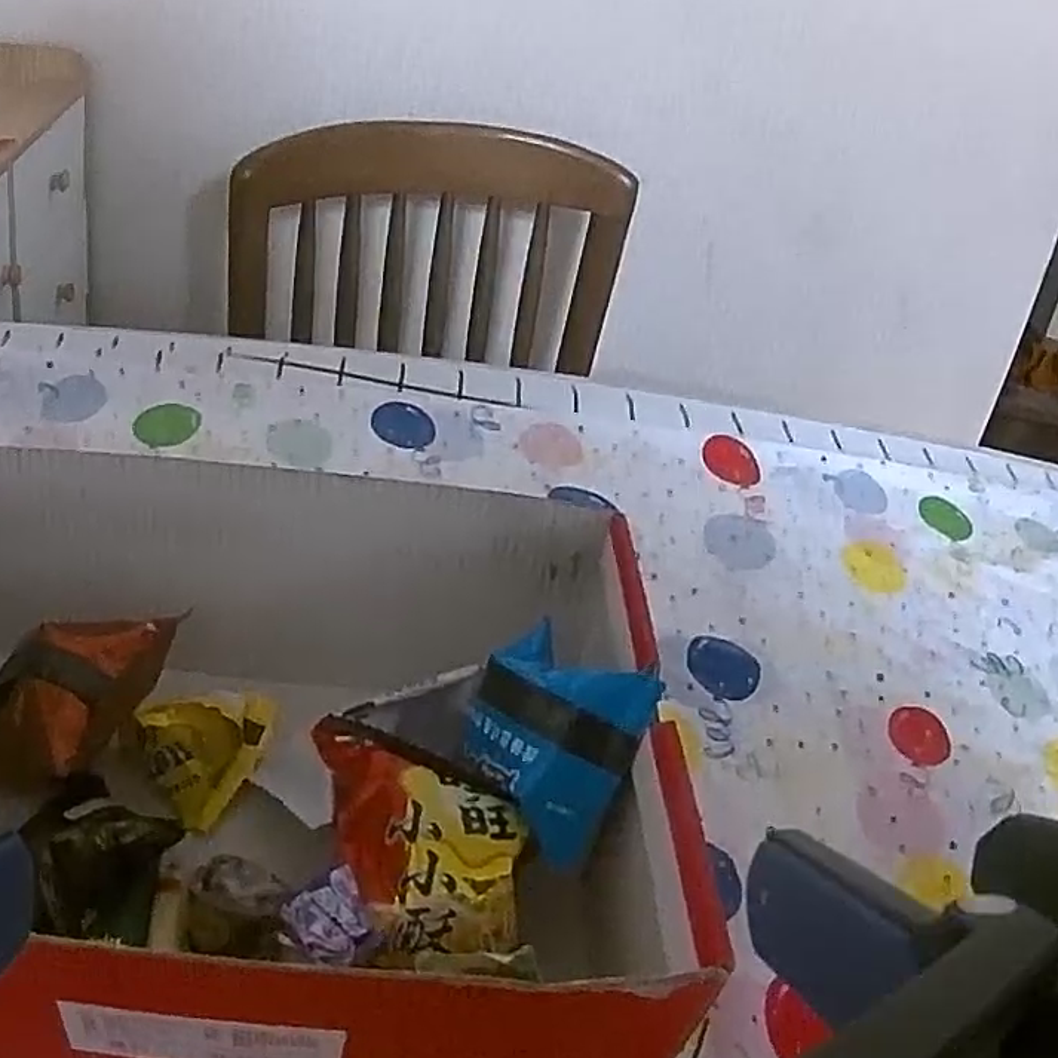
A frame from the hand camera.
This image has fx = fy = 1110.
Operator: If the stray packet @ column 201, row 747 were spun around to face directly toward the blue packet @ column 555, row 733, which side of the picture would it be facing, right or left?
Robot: right
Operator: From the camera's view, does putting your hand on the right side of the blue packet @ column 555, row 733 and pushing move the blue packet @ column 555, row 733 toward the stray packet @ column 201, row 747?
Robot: yes
